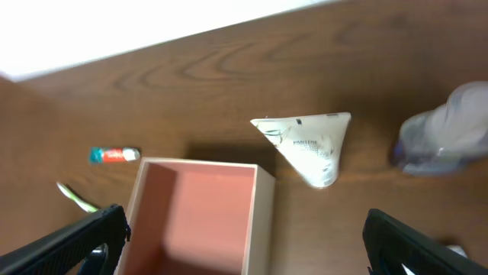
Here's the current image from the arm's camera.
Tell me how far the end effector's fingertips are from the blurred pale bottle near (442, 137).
22.6 centimetres.
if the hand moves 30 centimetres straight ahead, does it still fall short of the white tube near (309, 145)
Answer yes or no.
No.
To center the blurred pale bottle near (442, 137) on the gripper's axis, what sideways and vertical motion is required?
Right by 18.2 centimetres, then down by 2.3 centimetres.
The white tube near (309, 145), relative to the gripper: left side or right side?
Right.
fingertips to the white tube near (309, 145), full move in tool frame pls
Right by 5.9 centimetres, then down by 2.8 centimetres, then forward by 12.6 centimetres.
